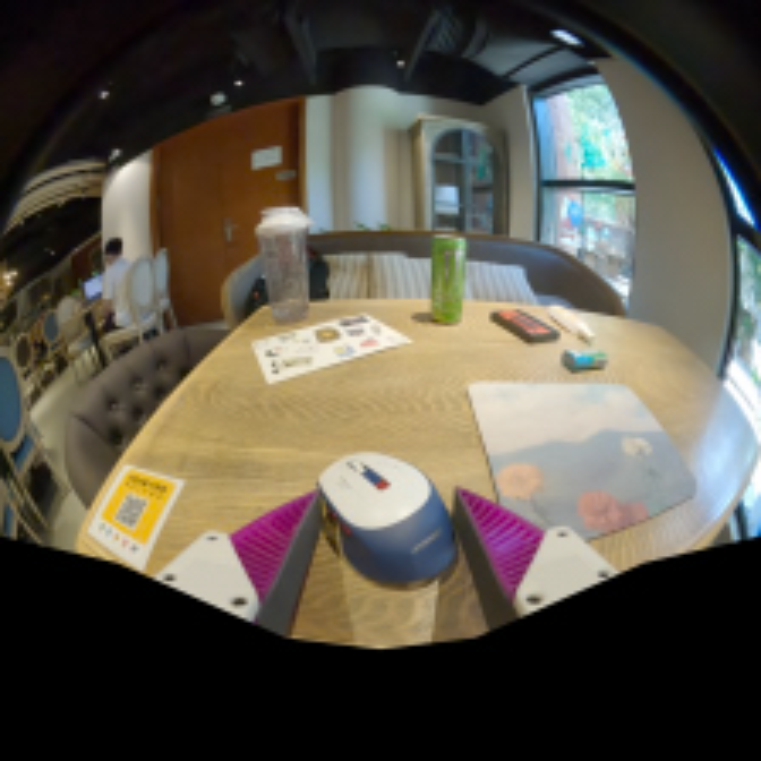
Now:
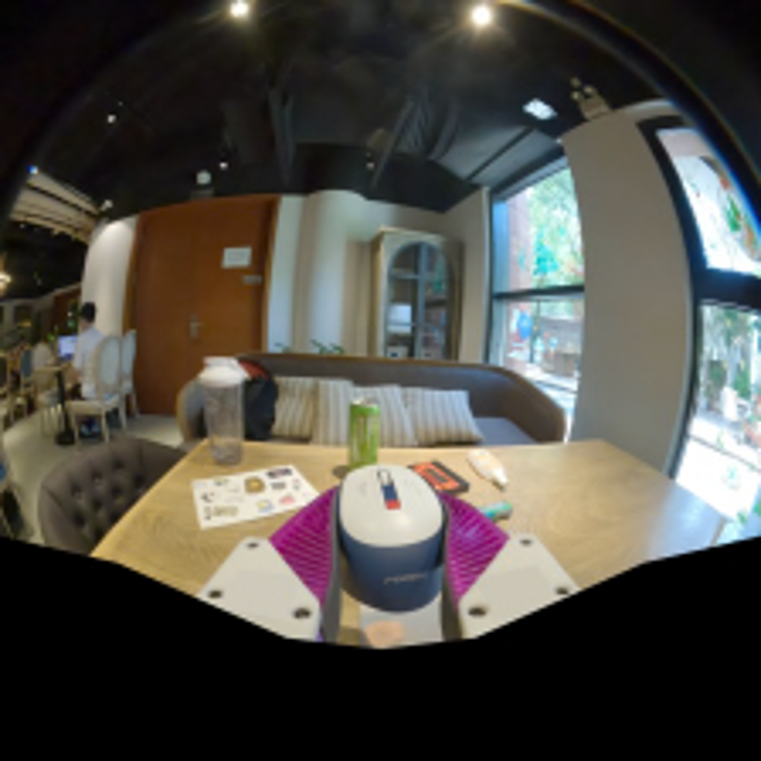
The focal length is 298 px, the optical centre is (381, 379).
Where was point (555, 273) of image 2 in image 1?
[603, 168]
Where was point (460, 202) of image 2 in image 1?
[499, 96]
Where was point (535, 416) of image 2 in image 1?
[592, 296]
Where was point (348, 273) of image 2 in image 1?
[388, 159]
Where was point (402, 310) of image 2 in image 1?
[448, 192]
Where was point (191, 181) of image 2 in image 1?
[205, 105]
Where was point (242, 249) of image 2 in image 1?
[272, 150]
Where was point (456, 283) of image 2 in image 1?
[502, 169]
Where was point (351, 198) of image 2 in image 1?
[383, 92]
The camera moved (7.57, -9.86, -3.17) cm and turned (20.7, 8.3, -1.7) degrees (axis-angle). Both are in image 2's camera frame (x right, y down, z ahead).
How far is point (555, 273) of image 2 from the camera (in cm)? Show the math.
Match in image 1: (603, 168)
Lens distortion: too large to triangulate
Estimated depth ≈ 180.8 cm
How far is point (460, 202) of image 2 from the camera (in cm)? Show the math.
Match in image 1: (499, 96)
Lens distortion: too large to triangulate
Estimated depth ≈ 282.4 cm
